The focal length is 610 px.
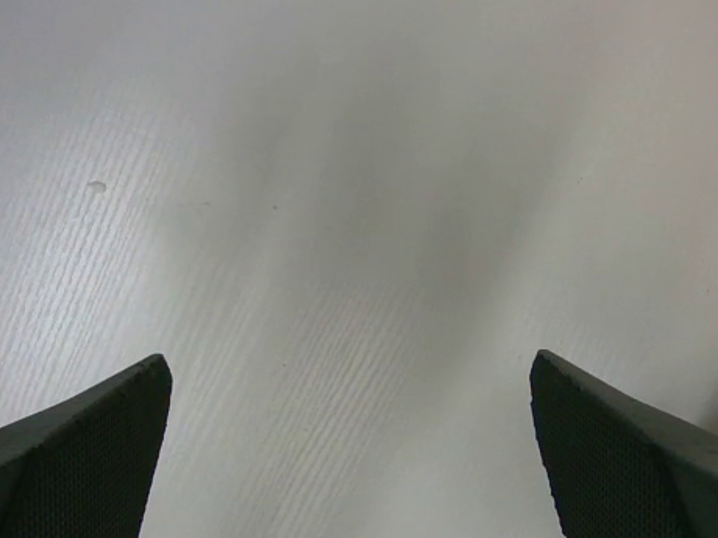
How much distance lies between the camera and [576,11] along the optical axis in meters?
0.311

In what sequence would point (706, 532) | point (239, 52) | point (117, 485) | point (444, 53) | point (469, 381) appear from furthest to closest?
point (469, 381), point (444, 53), point (239, 52), point (117, 485), point (706, 532)

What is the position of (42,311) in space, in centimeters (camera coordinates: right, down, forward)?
(-14.2, 1.9, 27.2)

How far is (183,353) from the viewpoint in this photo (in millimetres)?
290

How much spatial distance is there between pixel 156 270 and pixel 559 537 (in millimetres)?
280

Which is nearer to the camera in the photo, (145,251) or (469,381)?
(145,251)

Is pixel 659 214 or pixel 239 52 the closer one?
pixel 239 52

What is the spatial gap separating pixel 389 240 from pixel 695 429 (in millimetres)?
220

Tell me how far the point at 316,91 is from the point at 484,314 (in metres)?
0.143

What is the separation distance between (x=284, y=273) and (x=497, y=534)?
19.9 centimetres

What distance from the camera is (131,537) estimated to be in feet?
0.402

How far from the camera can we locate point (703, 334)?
0.364 m

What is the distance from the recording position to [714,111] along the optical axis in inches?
13.41

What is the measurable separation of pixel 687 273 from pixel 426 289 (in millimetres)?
160

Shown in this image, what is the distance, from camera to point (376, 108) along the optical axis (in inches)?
11.59

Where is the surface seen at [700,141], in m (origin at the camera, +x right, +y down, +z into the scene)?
(0.189, -0.071, 0.342)

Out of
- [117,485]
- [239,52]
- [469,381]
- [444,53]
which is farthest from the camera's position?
[469,381]

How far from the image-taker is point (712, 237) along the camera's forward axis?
1.162 ft

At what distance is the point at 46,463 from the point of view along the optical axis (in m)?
0.089

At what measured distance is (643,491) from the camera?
89mm

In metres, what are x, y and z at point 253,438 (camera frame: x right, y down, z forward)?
(-0.053, 0.086, 0.305)

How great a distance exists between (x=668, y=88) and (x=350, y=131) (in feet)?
0.583

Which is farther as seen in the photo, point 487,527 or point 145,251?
point 487,527
